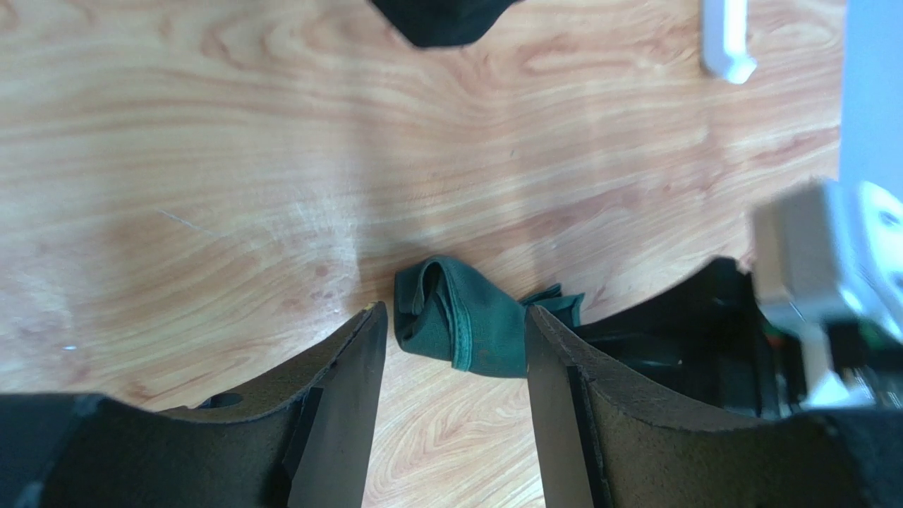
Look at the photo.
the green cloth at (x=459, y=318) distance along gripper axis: 2.9 centimetres
